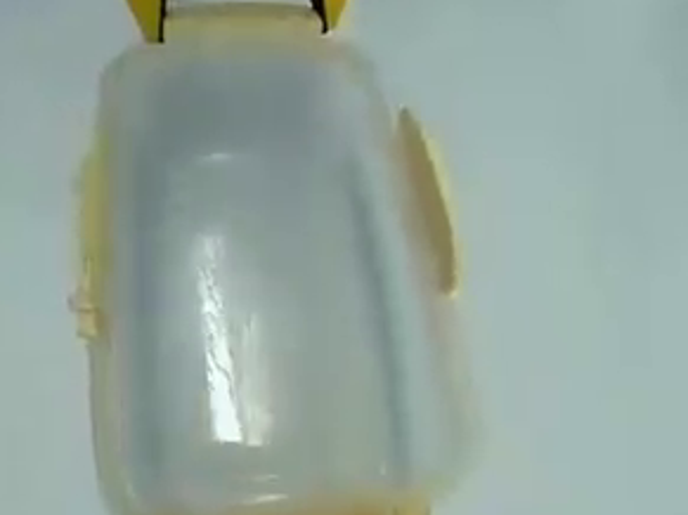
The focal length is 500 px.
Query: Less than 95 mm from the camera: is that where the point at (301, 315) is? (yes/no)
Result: no
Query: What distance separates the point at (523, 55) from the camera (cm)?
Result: 32.3 cm
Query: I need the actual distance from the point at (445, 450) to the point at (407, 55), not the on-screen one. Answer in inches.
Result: 9.2 in
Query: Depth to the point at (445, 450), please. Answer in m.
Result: 0.198 m
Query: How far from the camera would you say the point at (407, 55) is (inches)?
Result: 11.7 in
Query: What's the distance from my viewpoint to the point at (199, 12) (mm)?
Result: 183 mm
